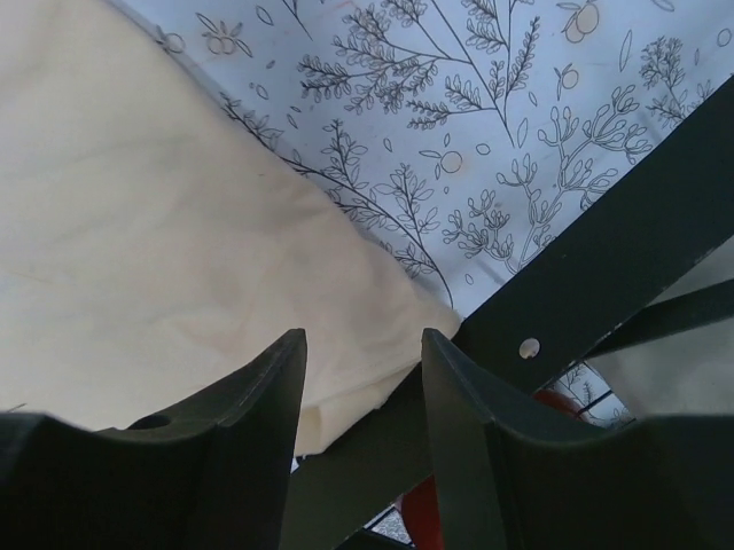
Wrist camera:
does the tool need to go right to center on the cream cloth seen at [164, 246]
No.

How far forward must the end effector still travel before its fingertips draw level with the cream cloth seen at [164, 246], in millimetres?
45 mm.

